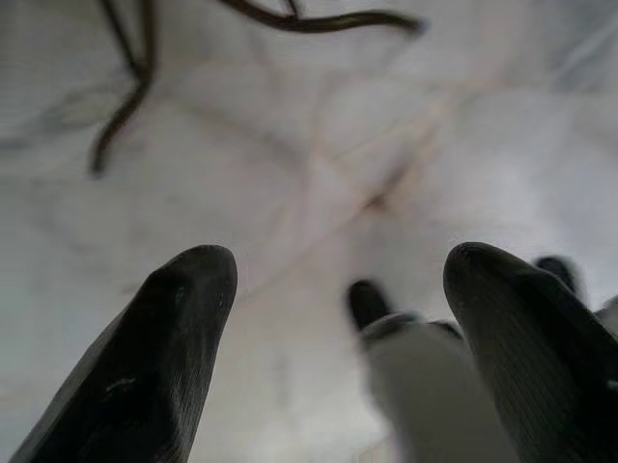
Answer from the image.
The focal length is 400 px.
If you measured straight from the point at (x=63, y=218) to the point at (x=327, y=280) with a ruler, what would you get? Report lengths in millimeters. 555
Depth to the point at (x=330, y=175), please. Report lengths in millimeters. 683
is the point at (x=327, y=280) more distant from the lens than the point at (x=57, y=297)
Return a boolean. false
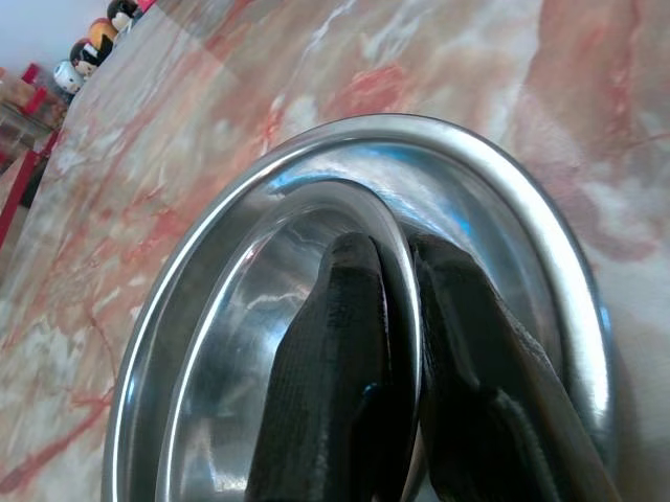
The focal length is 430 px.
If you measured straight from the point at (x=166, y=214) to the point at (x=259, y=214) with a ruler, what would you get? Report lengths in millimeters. 176
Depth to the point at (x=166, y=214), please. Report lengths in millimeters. 322
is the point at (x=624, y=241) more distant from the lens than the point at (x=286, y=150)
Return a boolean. false
